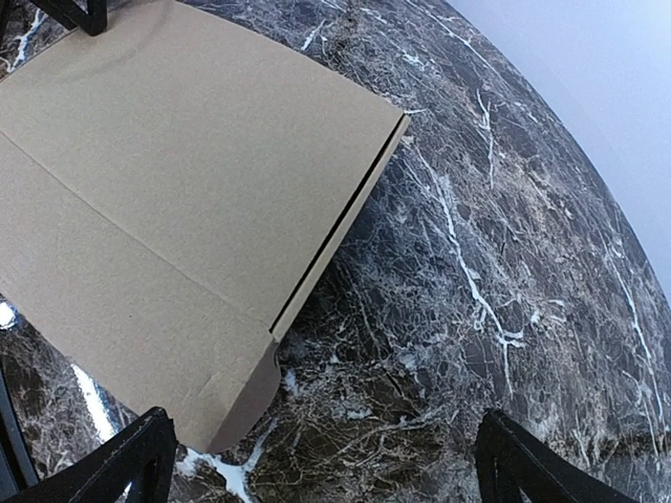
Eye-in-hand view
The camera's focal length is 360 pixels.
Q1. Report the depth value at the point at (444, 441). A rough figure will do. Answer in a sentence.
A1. In this image, the depth of the point at (444, 441) is roughly 21 cm.

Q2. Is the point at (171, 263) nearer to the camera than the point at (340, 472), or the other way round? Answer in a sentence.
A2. Comparing how far the point at (340, 472) and the point at (171, 263) are from the camera, the nearer is the point at (171, 263).

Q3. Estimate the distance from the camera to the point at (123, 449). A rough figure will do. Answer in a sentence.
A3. The estimated depth of the point at (123, 449) from the camera is 7 cm.

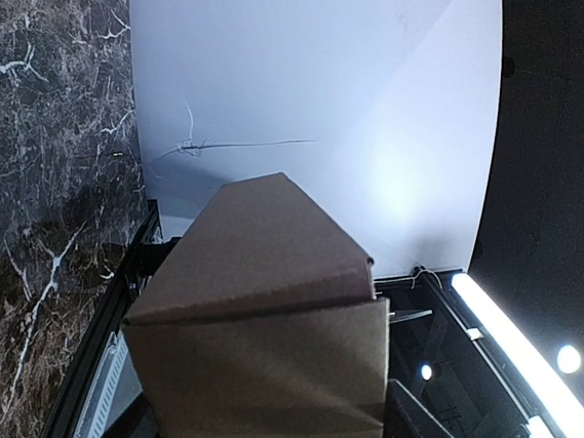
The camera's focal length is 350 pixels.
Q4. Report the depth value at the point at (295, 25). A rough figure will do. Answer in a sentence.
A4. In this image, the depth of the point at (295, 25) is roughly 71 cm.

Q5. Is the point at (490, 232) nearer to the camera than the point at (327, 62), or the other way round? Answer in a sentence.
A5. Comparing how far the point at (327, 62) and the point at (490, 232) are from the camera, the nearer is the point at (327, 62).

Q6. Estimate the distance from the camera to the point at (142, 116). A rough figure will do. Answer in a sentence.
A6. The estimated depth of the point at (142, 116) from the camera is 73 cm.

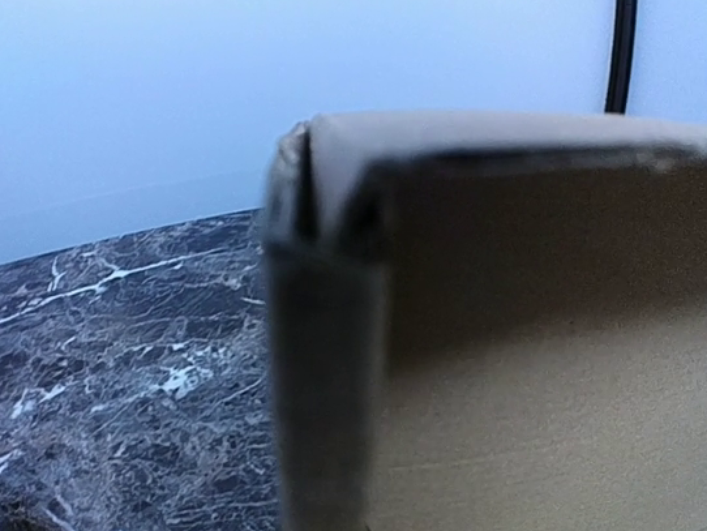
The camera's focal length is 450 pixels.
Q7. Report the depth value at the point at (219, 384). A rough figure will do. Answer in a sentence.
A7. In this image, the depth of the point at (219, 384) is roughly 26 cm.

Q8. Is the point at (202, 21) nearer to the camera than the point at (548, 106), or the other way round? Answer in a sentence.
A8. Comparing how far the point at (548, 106) and the point at (202, 21) are from the camera, the nearer is the point at (202, 21).

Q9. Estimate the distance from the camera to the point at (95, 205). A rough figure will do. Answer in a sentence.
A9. The estimated depth of the point at (95, 205) from the camera is 44 cm.

